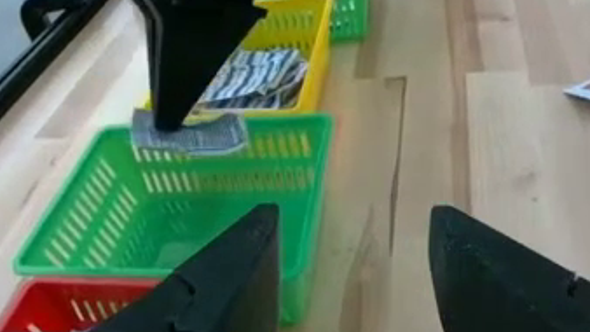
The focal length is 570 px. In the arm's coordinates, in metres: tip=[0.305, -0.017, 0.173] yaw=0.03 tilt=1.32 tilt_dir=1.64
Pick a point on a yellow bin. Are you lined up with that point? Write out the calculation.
Yellow bin: at (294, 27)
Where the gripper would land if lowered vertically: below the image
Gap right in the image ≈ -0.037 m
Gap up in the image ≈ 0.347 m
Image right, in the arm's axes = (cos(yaw), sin(yaw)) = (cos(0.03), sin(0.03)) = (1.000, 0.030)
Image up, in the arm's axes = (-sin(yaw), cos(yaw)) = (-0.030, 1.000)
Move = gap right × image right + gap up × image up = -0.037 × (1.000, 0.030) + 0.347 × (-0.030, 1.000) = (-0.047, 0.346) m
Goal = tip + move = (0.305, -0.017) + (-0.047, 0.346) = (0.258, 0.329) m
Distance to move = √((-0.047)² + 0.346²) = 0.349 m
Lined up (within 0.02 m)? 0.349 ≥ 0.02, so no
